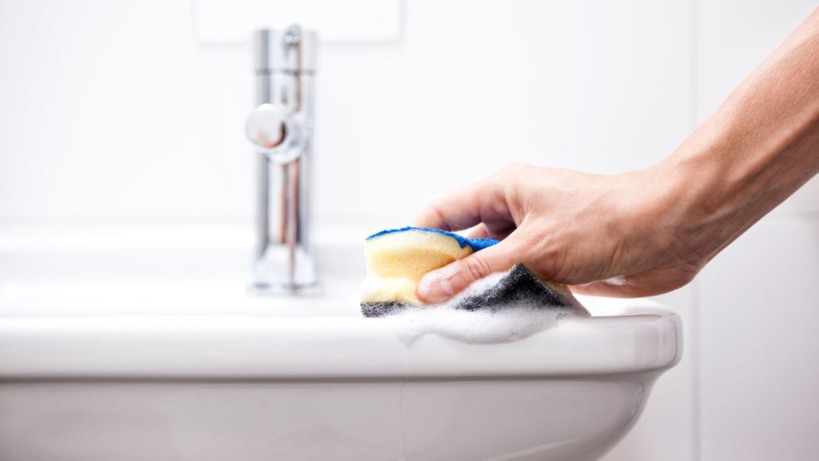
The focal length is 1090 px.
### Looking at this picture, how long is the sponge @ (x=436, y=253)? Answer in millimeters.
109

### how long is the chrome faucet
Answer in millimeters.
181

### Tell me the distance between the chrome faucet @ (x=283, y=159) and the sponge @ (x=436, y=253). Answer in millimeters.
250

